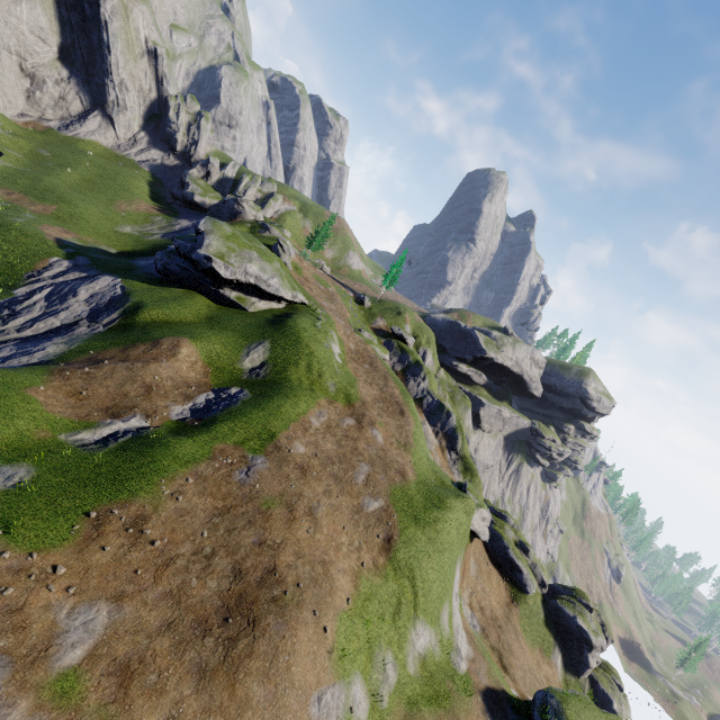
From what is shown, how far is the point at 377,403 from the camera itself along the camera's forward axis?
35156mm

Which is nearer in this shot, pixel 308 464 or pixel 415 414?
pixel 308 464

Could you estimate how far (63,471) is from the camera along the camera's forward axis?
54.0ft

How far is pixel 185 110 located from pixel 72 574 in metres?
82.7

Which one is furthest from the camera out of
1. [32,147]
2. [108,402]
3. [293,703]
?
[32,147]

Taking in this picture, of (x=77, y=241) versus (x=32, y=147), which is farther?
(x=32, y=147)

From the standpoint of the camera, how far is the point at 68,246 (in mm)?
38156

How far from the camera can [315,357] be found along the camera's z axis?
109 ft

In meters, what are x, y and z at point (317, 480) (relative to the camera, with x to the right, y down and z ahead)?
(-2.63, 7.54, 22.45)

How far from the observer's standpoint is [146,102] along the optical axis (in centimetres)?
6781

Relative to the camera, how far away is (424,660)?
67.5 ft

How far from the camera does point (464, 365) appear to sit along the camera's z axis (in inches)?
2655

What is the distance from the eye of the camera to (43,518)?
14164 millimetres

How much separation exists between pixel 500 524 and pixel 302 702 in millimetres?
30271

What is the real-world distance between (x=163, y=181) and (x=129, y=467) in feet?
218

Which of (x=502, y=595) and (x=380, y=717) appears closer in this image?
(x=380, y=717)

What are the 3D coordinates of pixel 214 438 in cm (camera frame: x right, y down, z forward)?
(-876, 470, 2164)

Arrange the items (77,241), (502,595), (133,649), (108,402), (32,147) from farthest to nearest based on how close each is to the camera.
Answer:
1. (32,147)
2. (77,241)
3. (502,595)
4. (108,402)
5. (133,649)

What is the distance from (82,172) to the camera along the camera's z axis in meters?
55.4

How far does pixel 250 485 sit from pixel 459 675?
56.7 feet

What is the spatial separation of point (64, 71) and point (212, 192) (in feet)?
106

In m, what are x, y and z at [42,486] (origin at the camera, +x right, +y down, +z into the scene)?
(-13.61, 5.42, 15.42)

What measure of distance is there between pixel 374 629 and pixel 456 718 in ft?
22.6
